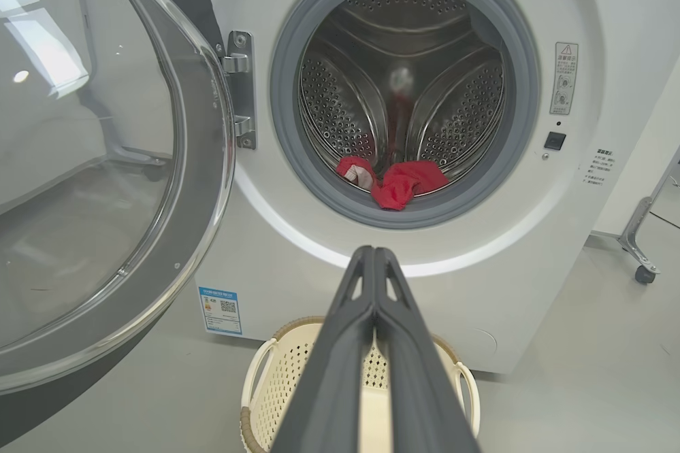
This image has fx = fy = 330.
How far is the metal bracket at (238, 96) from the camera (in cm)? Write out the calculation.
Real size ≈ 13.8 cm
Endpoints: (236, 30), (241, 147)
Size in the image = √((241 - 236)² + (147 - 30)²) = 117 px
Depth = focal length × real size / size in the image = 330 × 13.8 / 117 = 38.9 cm
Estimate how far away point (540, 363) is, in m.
0.707
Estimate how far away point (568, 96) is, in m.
0.390
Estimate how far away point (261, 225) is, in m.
0.480
